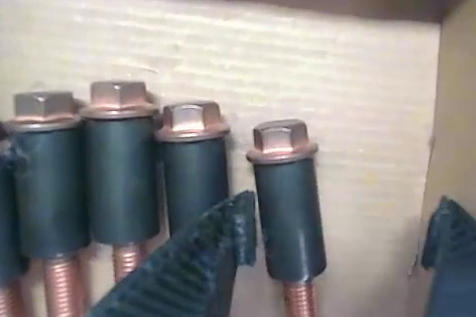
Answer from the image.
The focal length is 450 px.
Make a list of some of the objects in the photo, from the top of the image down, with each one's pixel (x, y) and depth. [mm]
- copper bolt with black sleeve: [119, 115]; 118 mm
- copper bolt with black sleeve: [192, 136]; 119 mm

